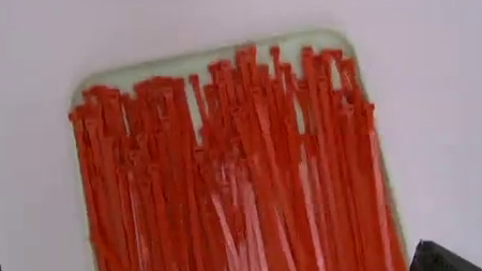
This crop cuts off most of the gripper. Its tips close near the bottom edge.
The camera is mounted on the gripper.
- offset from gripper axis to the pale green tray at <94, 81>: left 10 cm / down 7 cm
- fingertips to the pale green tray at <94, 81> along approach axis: 29 cm
